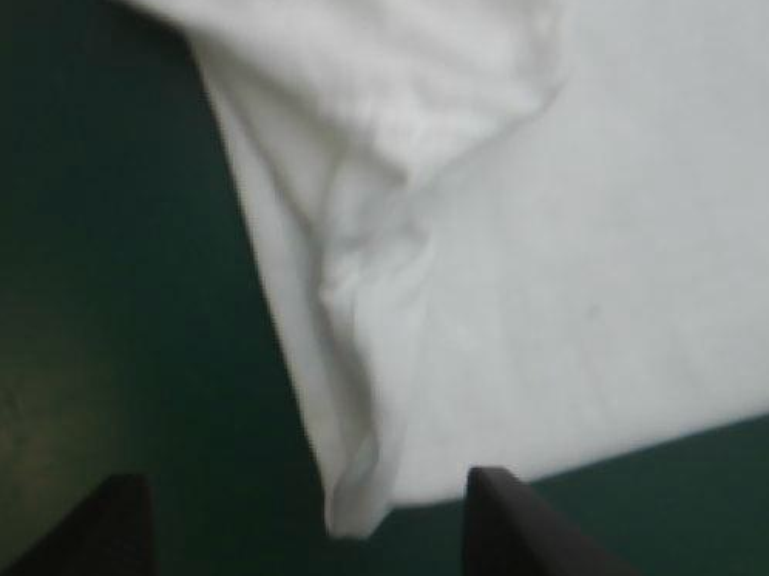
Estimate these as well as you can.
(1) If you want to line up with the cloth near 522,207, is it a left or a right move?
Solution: right
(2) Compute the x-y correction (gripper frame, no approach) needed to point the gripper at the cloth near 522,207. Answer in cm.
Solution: right: 5.6 centimetres, then up: 3.0 centimetres
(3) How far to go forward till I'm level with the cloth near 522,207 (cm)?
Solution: 9.4 centimetres
